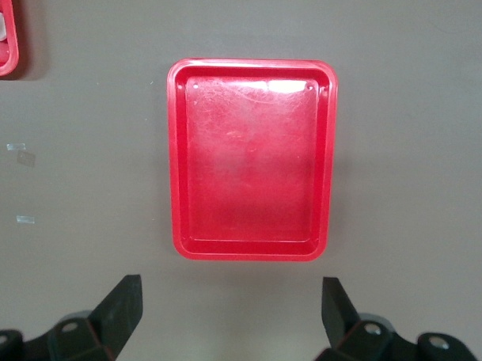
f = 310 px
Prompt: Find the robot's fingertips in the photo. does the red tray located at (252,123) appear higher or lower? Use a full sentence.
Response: In the photo, the red tray located at (252,123) appears higher than the robot's fingertips.

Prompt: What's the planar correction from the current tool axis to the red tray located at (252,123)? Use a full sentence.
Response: You point straight at the red tray located at (252,123) after moving 0.9 cm right and 10.0 cm up.

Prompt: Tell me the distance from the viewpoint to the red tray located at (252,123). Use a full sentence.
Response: Measured from the camera, the red tray located at (252,123) is 51.0 cm away.

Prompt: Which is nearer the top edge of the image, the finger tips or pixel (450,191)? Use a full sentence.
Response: Pixel (450,191) is nearer the top of the image than the finger tips.

